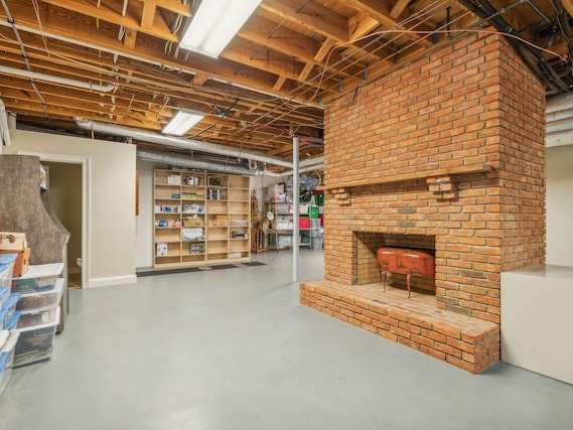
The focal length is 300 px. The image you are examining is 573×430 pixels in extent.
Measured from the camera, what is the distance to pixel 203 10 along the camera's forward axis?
7.61ft

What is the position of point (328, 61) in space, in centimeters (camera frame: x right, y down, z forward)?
(49, -178, 347)

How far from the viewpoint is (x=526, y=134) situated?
2.99 meters

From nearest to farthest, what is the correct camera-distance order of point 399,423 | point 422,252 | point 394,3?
1. point 399,423
2. point 394,3
3. point 422,252

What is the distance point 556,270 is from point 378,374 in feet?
6.19

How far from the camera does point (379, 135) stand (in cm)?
360

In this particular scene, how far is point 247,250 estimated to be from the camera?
28.3 feet

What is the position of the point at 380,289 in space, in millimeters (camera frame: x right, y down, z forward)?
(1178, 944, 3815)

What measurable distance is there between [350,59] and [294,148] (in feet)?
7.15

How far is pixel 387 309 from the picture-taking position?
301 cm

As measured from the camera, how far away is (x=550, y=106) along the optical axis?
3.76 metres

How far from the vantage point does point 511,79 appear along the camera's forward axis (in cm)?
282

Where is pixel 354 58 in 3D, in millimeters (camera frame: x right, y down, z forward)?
(788, -1812, 3485)

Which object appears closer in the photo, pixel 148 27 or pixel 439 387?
pixel 439 387

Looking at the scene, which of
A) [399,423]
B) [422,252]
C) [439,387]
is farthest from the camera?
[422,252]

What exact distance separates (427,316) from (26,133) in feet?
20.3

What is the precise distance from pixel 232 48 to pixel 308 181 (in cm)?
710

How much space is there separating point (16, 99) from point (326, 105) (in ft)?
14.9

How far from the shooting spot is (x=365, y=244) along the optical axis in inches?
160

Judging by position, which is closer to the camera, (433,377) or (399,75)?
(433,377)

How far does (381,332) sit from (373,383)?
36.4 inches

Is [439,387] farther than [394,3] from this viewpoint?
No

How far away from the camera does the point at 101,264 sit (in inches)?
202
